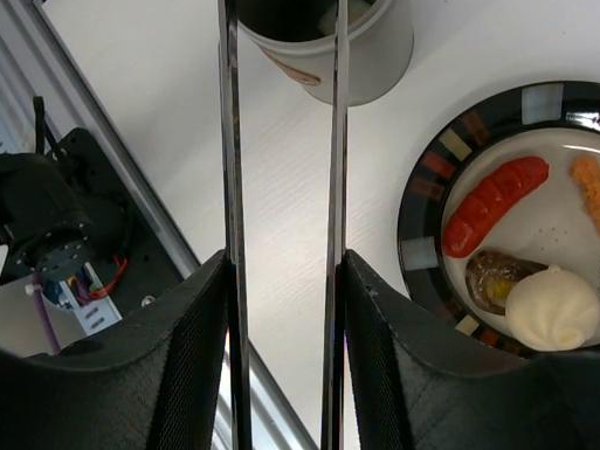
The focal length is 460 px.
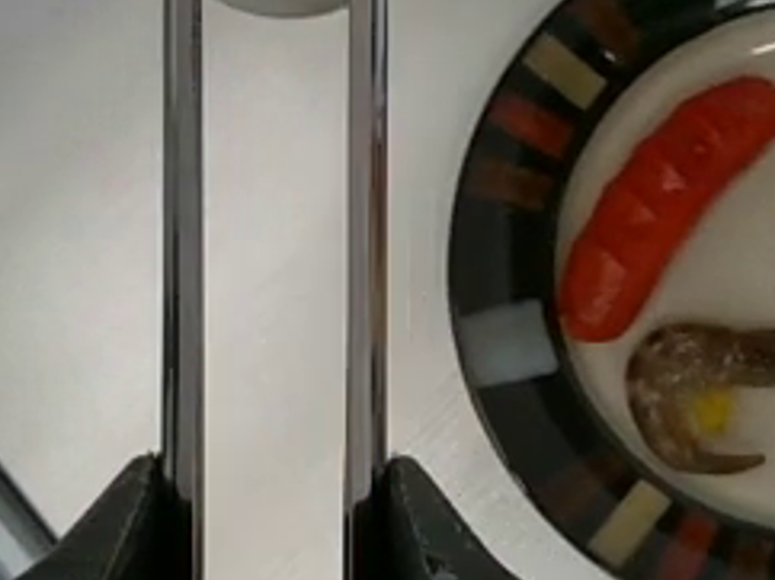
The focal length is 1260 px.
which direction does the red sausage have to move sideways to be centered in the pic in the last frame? left
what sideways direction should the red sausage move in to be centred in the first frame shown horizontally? left
